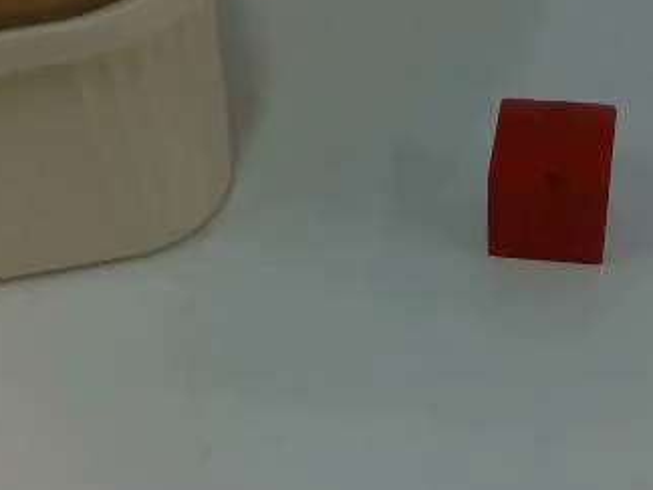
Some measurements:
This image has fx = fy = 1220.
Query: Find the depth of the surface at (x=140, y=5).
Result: It's roughly 0.456m from the lens.
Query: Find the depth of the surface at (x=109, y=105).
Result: It's roughly 0.486m from the lens.
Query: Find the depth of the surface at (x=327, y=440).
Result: It's roughly 0.479m from the lens.
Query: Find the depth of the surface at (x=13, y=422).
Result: It's roughly 0.500m from the lens.
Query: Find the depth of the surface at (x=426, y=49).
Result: It's roughly 0.652m from the lens.
